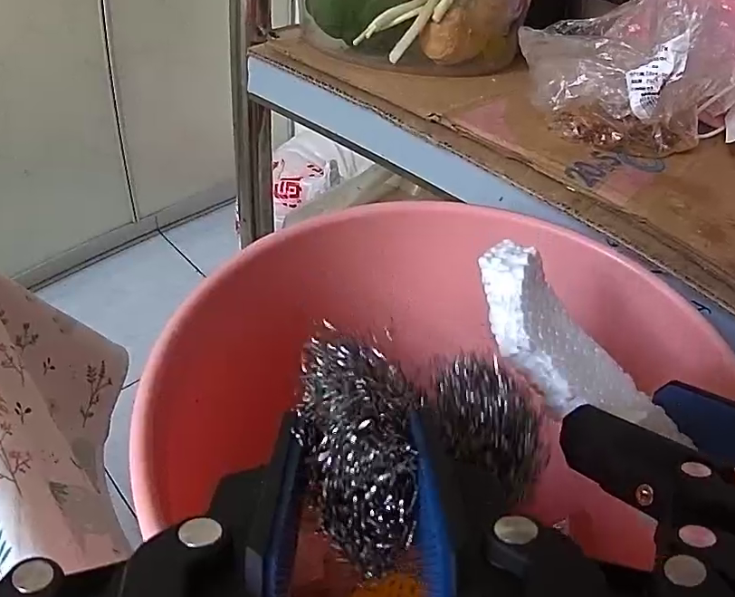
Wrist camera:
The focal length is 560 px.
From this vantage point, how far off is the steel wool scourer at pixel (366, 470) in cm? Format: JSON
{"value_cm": 10.7}
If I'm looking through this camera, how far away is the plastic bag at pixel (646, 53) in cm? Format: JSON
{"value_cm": 25.8}
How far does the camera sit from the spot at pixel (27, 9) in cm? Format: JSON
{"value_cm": 63.4}
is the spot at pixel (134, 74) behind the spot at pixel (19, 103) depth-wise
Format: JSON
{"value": true}
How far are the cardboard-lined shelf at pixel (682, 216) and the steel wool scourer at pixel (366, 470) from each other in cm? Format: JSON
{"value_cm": 24.1}
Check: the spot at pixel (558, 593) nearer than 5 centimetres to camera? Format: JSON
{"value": false}
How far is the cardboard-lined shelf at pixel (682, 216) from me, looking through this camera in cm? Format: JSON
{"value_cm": 26.2}
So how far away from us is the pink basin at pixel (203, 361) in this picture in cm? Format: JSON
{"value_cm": 19.3}
